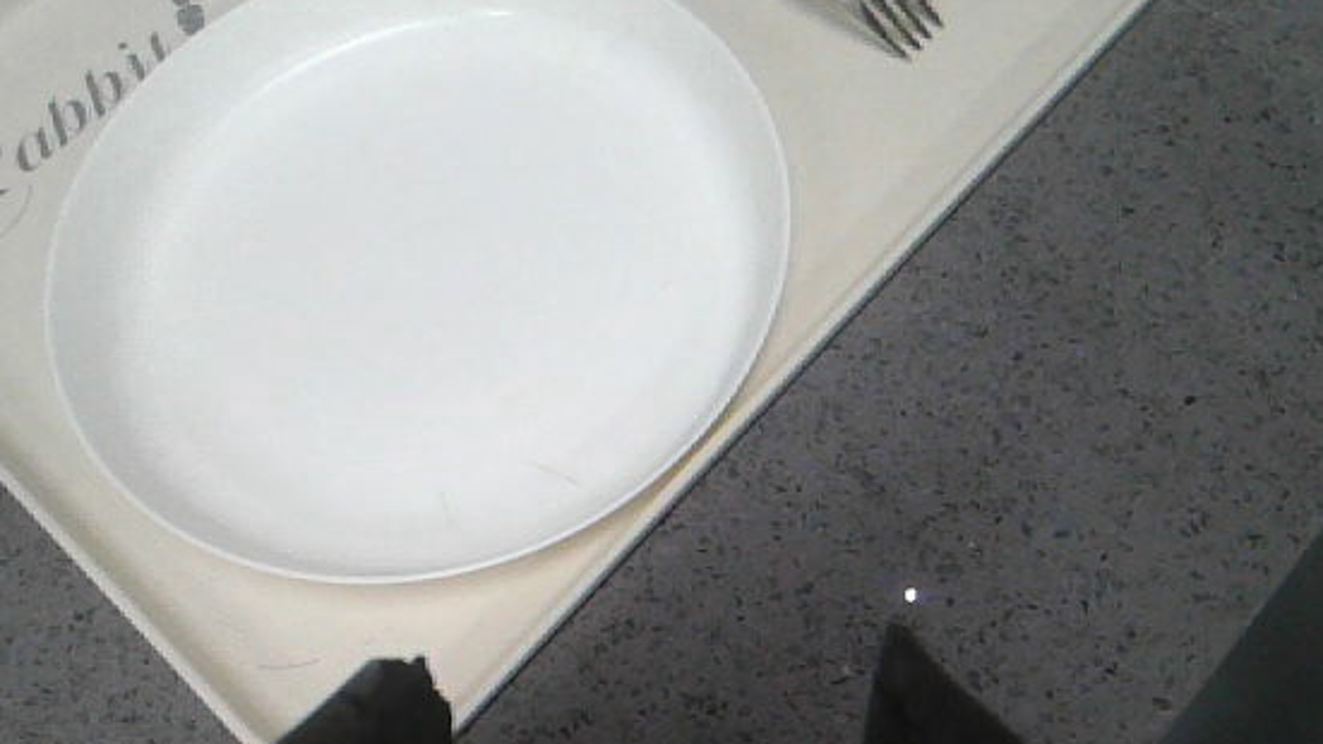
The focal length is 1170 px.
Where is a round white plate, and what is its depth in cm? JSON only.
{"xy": [421, 255], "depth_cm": 30.8}
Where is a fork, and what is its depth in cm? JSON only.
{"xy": [896, 1], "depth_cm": 32.6}
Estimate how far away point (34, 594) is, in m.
0.284
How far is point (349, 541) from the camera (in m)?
0.275
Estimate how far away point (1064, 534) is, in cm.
26.6
